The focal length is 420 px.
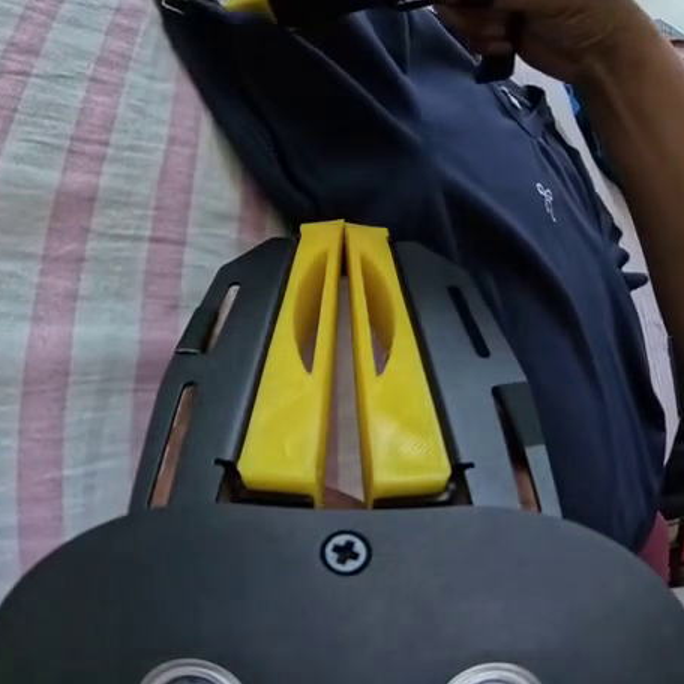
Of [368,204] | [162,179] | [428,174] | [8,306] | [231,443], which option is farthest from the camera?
[428,174]

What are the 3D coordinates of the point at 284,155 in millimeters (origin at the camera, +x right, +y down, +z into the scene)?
(-23, -73, 156)

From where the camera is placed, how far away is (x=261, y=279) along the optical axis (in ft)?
0.326

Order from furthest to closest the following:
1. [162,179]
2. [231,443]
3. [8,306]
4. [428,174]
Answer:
1. [428,174]
2. [162,179]
3. [8,306]
4. [231,443]

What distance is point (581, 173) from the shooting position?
48.5 centimetres

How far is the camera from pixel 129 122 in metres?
0.117

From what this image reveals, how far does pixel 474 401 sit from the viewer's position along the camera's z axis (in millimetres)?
77

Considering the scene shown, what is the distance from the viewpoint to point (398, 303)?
0.315 ft

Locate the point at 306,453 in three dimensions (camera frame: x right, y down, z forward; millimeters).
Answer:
(-6, 19, 72)

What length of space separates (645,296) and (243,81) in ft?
2.558

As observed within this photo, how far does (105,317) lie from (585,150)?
0.786 metres

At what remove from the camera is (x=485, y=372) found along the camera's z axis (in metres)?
0.081

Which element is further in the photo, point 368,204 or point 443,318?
point 368,204

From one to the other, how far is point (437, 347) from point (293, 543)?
0.156 feet

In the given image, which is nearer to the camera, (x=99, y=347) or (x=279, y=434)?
(x=279, y=434)

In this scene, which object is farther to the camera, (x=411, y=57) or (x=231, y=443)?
(x=411, y=57)

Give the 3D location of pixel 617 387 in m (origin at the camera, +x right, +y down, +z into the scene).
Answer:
(0.291, 0.064, 0.406)

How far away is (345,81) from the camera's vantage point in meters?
0.168

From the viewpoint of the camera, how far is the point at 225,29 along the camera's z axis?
13.5cm

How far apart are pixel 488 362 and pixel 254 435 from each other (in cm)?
4.7

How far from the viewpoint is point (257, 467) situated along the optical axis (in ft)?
0.229

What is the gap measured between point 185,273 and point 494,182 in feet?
0.800

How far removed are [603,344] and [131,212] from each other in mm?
443
